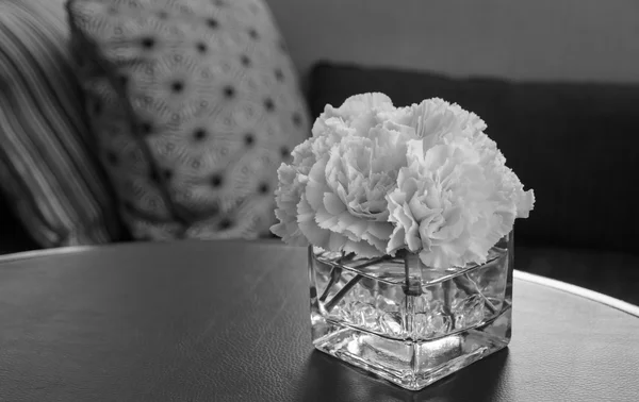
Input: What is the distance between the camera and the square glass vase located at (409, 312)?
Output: approximately 0.726 m
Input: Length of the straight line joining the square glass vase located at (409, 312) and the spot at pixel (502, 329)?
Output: approximately 0.093 m
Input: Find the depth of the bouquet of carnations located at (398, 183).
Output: approximately 0.691 m
